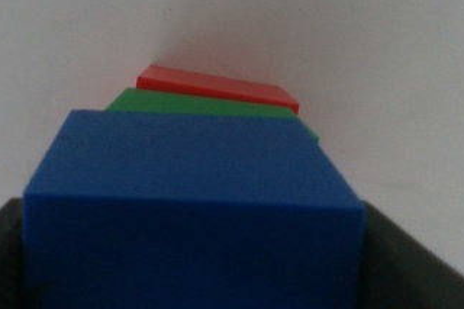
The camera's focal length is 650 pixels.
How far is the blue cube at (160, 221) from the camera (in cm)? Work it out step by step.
Physical span ≈ 5.1 cm
Edges: (23, 221), (363, 221)
Span in pixels = 363 − 23 = 340 px
Distance from the camera = focal length × physical span / span in pixels = 650 × 5.1 / 340 = 9.7 cm
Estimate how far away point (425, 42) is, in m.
0.24
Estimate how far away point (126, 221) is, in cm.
9.8
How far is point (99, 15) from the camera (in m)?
0.25
